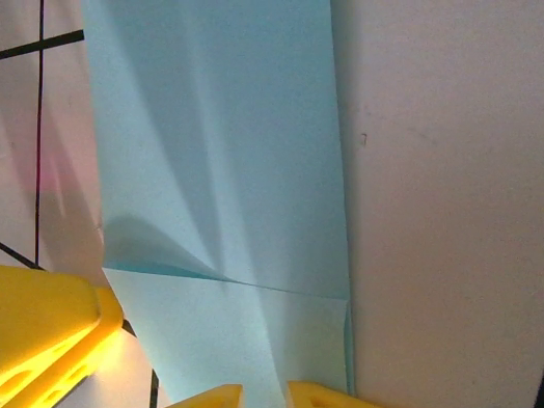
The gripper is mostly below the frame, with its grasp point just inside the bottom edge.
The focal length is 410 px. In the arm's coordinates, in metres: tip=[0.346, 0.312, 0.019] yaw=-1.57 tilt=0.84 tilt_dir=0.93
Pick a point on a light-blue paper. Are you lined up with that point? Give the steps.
Light-blue paper: pixel (215, 90)
Going straight down, the gripper lands at: (283, 396)
Error right in the picture ~ -0.018 m
Error up in the picture ~ 0.077 m
Picture right, in the arm's axes = (cos(yaw), sin(yaw)) = (cos(-1.57), sin(-1.57)) = (0.001, -1.000)
Picture up, in the arm's axes = (-sin(yaw), cos(yaw)) = (1.000, 0.001)
Move = error right * picture right + error up * picture up = -0.018 * (0.001, -1.000) + 0.077 * (1.000, 0.001) = (0.077, 0.018) m
Target = tip + move = (0.346, 0.312) + (0.077, 0.018) = (0.423, 0.330) m
Distance to move = sqrt(0.077**2 + 0.018**2) = 0.079 m
Lined up (within 0.02 m)? 0.079 >= 0.02, so no
